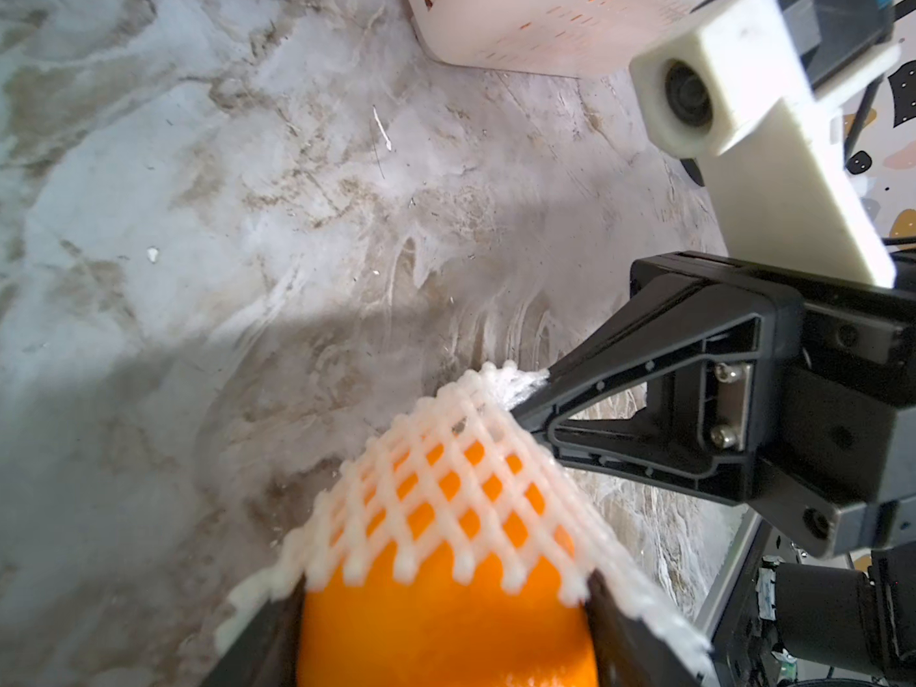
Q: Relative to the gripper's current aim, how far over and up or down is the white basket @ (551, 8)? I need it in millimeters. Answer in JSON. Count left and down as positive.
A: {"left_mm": -44, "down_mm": -123}
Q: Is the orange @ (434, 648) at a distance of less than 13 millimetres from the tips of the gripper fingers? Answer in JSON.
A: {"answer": false}
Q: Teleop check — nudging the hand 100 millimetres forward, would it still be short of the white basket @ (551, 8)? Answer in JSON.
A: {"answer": true}
